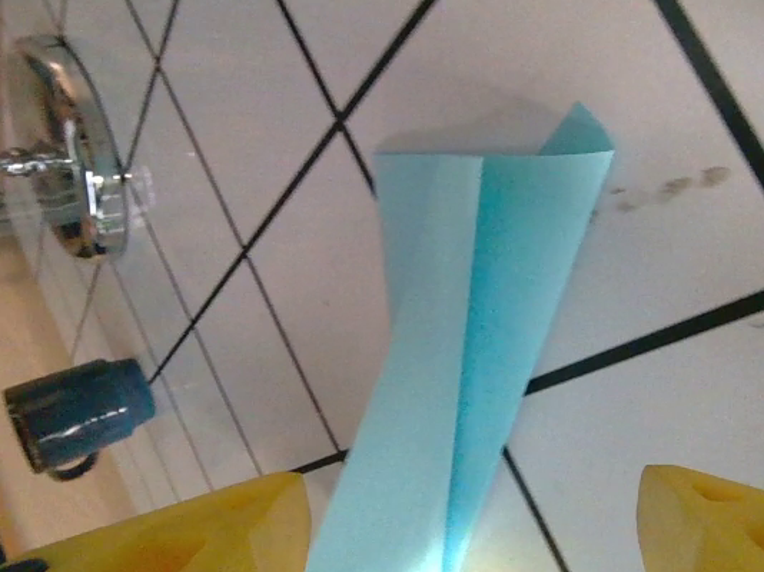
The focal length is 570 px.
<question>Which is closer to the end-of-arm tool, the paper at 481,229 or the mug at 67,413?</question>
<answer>the paper</answer>
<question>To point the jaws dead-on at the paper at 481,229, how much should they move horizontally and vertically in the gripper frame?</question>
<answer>right 0.4 cm, then up 2.0 cm</answer>
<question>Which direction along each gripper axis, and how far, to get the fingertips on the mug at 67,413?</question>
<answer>left 27.1 cm, then down 17.5 cm, then forward 23.9 cm</answer>
